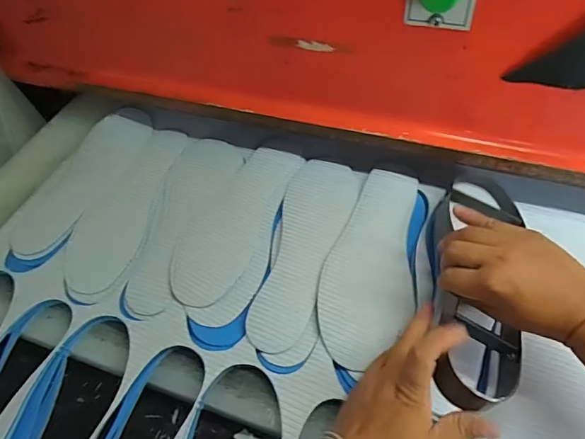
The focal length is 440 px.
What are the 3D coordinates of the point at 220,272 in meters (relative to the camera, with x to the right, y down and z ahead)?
(-0.081, 0.059, 0.497)

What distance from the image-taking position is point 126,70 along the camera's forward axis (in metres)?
0.60

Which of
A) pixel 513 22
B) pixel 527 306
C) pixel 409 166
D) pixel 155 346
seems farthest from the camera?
pixel 409 166

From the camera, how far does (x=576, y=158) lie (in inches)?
17.78

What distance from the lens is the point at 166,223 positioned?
0.55 m

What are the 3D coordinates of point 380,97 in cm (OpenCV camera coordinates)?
(9.8, -13.5, 48.5)

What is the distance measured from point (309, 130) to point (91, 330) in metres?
0.34

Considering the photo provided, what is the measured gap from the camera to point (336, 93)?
506 millimetres

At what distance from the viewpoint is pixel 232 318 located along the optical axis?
47.3cm

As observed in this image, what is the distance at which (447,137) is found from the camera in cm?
48.9

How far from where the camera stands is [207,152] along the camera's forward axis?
1.994 ft

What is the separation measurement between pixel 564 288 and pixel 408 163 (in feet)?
0.81

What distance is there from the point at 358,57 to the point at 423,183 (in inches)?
6.96

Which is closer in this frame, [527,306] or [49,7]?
[527,306]

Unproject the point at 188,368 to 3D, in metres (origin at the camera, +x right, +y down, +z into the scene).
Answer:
(-0.111, 0.159, 0.471)

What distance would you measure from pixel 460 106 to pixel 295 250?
237mm

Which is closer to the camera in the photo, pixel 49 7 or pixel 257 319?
pixel 257 319

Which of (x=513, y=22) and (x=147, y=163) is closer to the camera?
(x=513, y=22)

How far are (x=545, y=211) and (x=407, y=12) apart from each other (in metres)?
0.26

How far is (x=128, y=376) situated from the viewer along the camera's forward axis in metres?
0.43

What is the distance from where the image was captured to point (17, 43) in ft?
2.12

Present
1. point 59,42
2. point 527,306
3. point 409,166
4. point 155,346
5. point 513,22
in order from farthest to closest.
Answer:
point 59,42
point 409,166
point 155,346
point 513,22
point 527,306

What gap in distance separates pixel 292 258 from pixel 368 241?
9.0 cm
